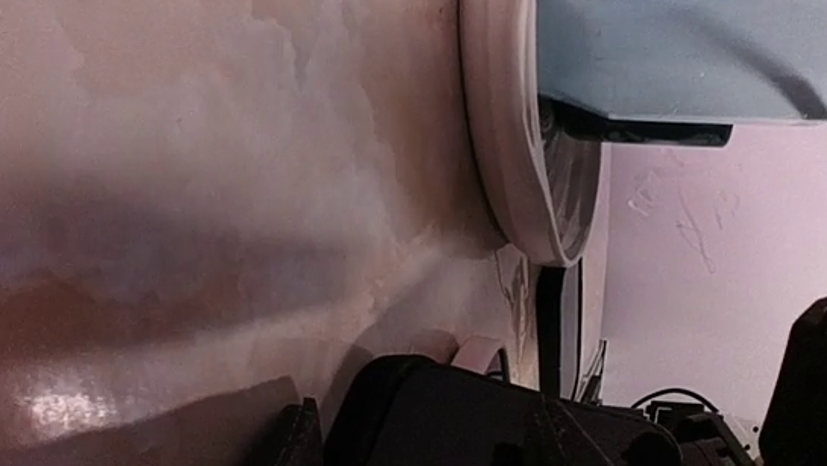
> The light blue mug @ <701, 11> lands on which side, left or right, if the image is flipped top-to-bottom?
Right
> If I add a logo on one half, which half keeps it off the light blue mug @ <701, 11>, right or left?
Left
